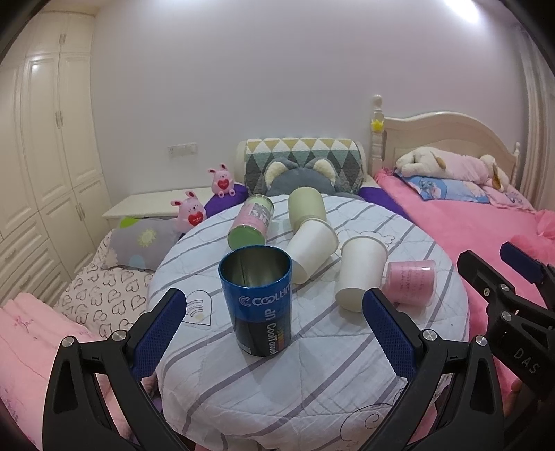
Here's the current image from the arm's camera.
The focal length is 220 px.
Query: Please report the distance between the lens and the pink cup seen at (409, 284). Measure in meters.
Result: Roughly 0.225m
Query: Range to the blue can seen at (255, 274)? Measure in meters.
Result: Roughly 0.221m
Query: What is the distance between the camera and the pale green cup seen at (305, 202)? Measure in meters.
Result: Roughly 0.408m
